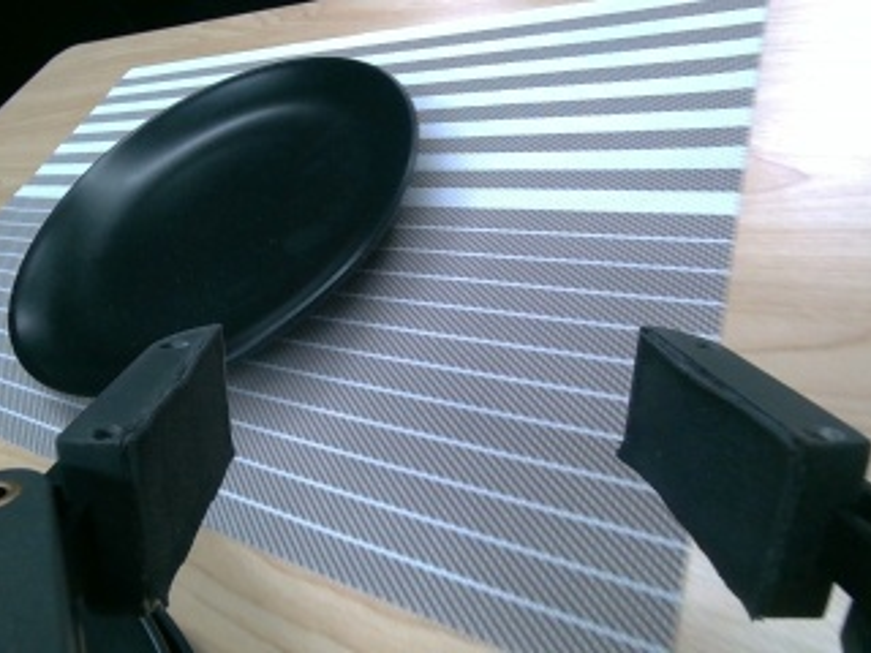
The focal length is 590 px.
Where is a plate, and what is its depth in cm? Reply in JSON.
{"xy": [221, 219], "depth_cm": 29.8}
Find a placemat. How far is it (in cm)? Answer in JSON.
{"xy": [431, 480], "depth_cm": 18.2}
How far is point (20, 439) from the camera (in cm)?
26.4
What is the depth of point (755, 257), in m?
0.186
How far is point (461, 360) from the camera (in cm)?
20.4
